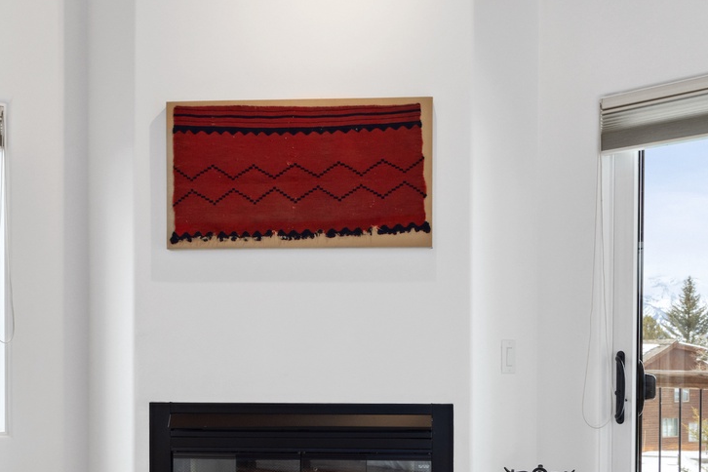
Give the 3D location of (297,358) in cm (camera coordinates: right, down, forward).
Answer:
(-19, 42, 317)

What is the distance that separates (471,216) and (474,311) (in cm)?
33

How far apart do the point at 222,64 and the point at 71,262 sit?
3.06 feet

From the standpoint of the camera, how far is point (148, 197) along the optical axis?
3.23m

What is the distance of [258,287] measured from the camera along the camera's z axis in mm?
3193

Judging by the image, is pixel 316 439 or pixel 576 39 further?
pixel 576 39

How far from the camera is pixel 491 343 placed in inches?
133

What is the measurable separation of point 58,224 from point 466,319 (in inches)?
60.5

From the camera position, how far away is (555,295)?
11.9 feet

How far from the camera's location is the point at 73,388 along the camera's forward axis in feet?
11.3

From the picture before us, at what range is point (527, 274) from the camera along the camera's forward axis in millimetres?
3617

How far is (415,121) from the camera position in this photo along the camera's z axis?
3.25 m

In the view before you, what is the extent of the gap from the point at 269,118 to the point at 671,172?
1425 millimetres

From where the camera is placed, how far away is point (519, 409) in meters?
3.52

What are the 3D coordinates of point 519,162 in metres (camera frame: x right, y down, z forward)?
(0.61, -0.27, 3.64)

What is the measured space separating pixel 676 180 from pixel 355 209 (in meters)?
1.15

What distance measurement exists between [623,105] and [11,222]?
7.32 ft

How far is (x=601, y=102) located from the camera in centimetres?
357

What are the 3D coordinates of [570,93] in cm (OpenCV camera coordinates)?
(81, -52, 367)
